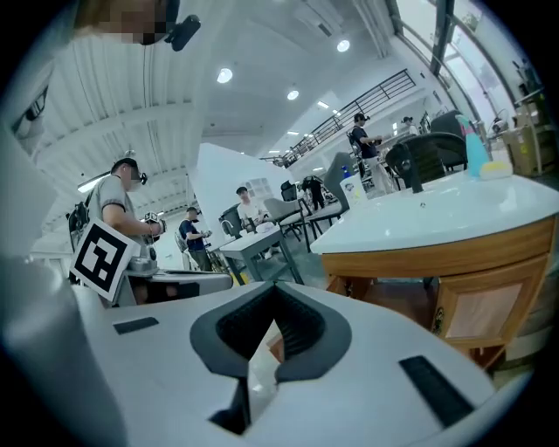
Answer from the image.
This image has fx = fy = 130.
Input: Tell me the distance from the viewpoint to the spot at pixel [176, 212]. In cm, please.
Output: About 436.4 centimeters
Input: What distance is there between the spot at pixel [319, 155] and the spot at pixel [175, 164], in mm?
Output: About 5373 millimeters
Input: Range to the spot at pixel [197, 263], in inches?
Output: About 83.5 inches
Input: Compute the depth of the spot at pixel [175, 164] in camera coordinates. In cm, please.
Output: About 249.2 centimeters
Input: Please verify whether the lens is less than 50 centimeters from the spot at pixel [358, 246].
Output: Yes
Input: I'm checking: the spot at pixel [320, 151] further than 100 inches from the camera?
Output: Yes
